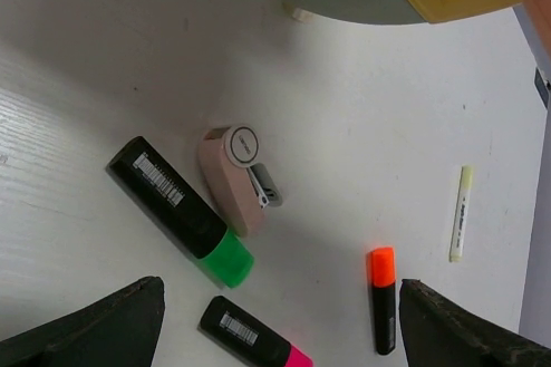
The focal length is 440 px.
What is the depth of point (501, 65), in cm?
64.0
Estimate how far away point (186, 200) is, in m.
0.242
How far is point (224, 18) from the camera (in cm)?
26.9
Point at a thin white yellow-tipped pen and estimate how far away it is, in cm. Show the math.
Pixel: (465, 179)
Opposite edges: (454, 262), (468, 166)
Span in pixels = sqrt((468 - 454)^2 + (262 - 166)^2) = 97 px
Real span: about 12.6 cm
Depth = focal length * real span / span in pixels = 440 * 12.6 / 97 = 57.2 cm
